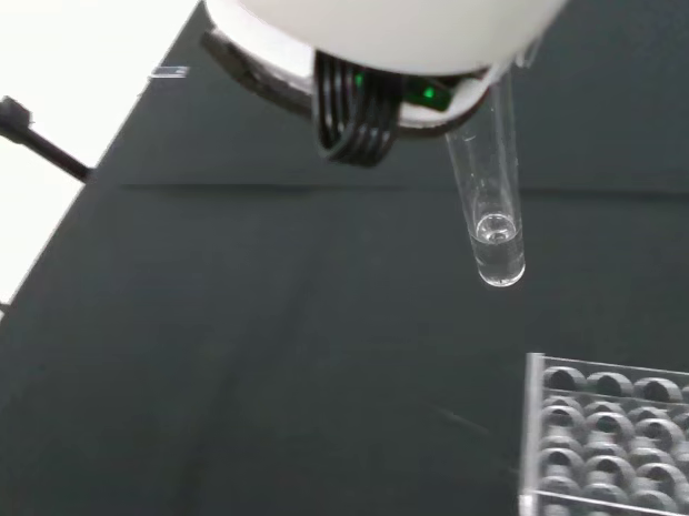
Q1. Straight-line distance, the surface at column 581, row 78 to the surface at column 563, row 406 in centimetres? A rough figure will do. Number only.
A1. 35

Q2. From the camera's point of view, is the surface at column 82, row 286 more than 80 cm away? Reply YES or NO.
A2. NO

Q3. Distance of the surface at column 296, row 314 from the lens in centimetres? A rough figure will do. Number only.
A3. 53

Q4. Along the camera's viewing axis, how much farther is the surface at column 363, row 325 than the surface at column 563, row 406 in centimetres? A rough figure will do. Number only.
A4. 8

